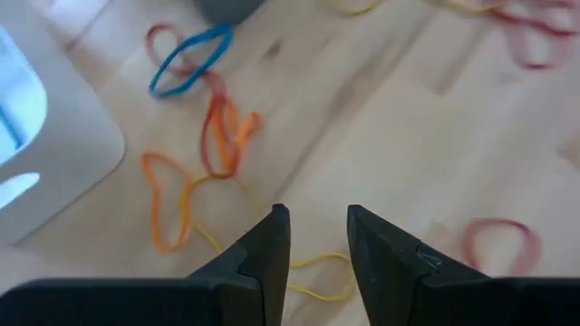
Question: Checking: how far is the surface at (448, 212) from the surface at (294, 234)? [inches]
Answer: 4.3 in

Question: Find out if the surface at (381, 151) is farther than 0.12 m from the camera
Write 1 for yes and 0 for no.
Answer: 1

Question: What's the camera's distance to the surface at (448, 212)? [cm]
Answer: 20.7 cm

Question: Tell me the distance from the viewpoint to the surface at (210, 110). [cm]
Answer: 22.3 cm

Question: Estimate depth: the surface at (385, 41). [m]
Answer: 0.230 m

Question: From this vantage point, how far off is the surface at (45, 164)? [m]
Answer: 0.161 m

